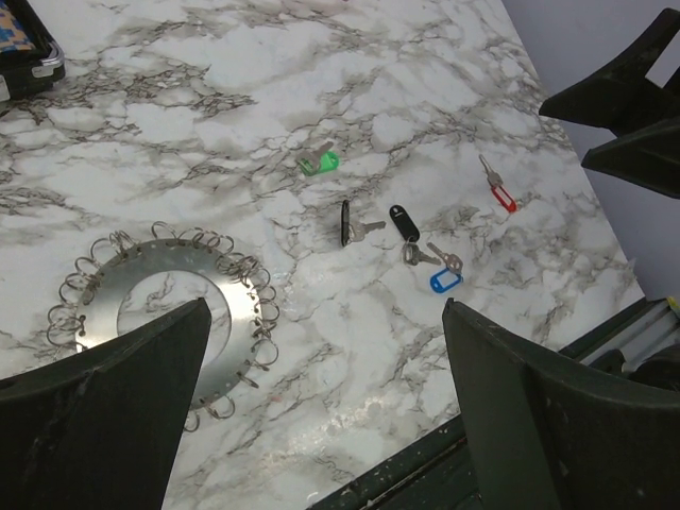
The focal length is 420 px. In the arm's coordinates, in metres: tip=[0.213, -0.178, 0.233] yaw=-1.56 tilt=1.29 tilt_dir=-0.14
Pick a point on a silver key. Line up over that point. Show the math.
Silver key: at (452, 260)
Going straight down, the gripper lands at: (207, 374)
Offset right in the picture ≈ 0.266 m
Offset up in the picture ≈ 0.142 m
Picture right, in the arm's axes = (cos(yaw), sin(yaw)) = (cos(-1.56), sin(-1.56)) = (0.011, -1.000)
Picture up, in the arm's axes = (-sin(yaw), cos(yaw)) = (1.000, 0.011)
Move = offset right * picture right + offset up * picture up = 0.266 * (0.011, -1.000) + 0.142 * (1.000, 0.011) = (0.145, -0.264) m
Goal = tip + move = (0.213, -0.178) + (0.145, -0.264) = (0.358, -0.442) m
Distance to move = sqrt(0.145^2 + (-0.264)^2) = 0.301 m
Lined up already (within 0.02 m)? 0.301 >= 0.02, so no
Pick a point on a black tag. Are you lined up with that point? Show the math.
Black tag: at (400, 217)
Going straight down, the gripper lands at: (207, 374)
Offset right in the picture ≈ 0.192 m
Offset up in the picture ≈ 0.181 m
Picture right, in the arm's axes = (cos(yaw), sin(yaw)) = (cos(-1.56), sin(-1.56)) = (0.011, -1.000)
Picture up, in the arm's axes = (-sin(yaw), cos(yaw)) = (1.000, 0.011)
Move = offset right * picture right + offset up * picture up = 0.192 * (0.011, -1.000) + 0.181 * (1.000, 0.011) = (0.183, -0.190) m
Goal = tip + move = (0.213, -0.178) + (0.183, -0.190) = (0.396, -0.368) m
Distance to move = sqrt(0.183^2 + (-0.190)^2) = 0.264 m
Lined up (within 0.02 m)? 0.264 >= 0.02, so no
